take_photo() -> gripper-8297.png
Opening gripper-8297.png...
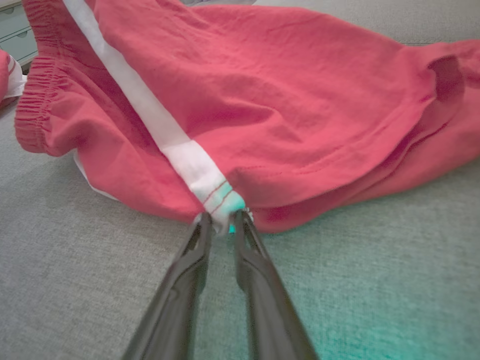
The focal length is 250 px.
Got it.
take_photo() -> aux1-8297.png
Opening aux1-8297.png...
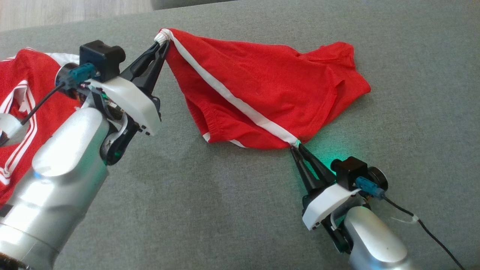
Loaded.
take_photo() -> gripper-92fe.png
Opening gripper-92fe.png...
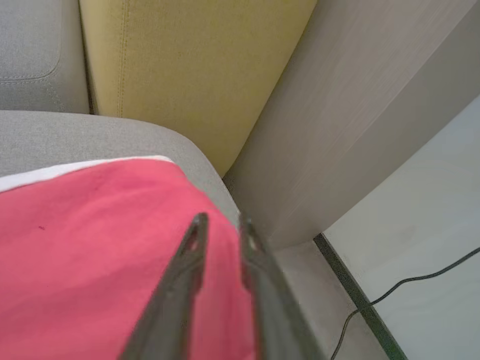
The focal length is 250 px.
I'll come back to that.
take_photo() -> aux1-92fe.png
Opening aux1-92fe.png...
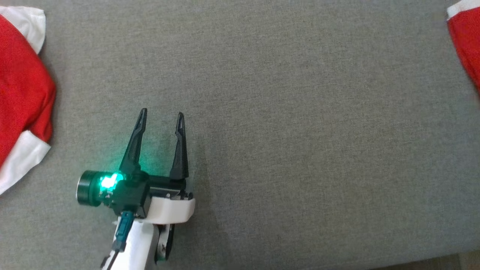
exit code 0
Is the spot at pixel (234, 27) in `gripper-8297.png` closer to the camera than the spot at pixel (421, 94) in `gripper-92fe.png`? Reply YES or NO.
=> YES
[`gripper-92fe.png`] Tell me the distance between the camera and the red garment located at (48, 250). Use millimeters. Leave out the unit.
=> 148
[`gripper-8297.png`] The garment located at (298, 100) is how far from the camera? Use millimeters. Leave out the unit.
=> 141
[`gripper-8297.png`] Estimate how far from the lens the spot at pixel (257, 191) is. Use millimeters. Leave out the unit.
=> 104
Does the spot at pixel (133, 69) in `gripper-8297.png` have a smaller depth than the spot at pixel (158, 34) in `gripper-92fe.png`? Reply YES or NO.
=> YES
